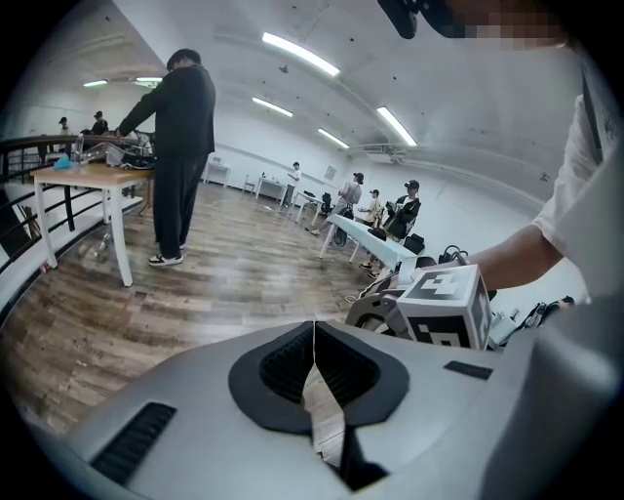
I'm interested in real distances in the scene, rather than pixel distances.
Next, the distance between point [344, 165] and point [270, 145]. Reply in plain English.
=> Looks like 345 centimetres.
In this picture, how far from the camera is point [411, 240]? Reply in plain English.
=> 344 centimetres from the camera.
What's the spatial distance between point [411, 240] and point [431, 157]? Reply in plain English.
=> My estimate is 239 centimetres.
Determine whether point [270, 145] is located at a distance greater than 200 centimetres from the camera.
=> yes
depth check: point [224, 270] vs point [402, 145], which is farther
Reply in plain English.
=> Point [402, 145].
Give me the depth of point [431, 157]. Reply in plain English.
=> Depth: 296 centimetres.
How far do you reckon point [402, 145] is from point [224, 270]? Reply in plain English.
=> About 518 centimetres, straight-line.
